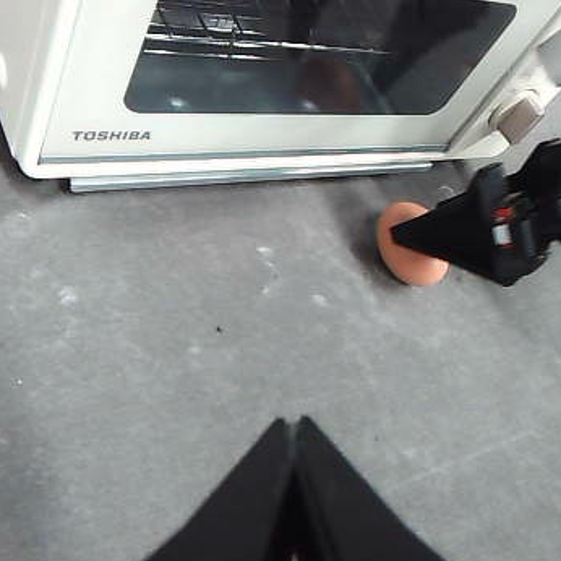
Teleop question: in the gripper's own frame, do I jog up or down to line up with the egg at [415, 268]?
down
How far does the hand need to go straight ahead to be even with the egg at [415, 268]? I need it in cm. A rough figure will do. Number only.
33
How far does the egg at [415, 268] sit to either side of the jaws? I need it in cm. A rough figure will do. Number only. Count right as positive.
+8
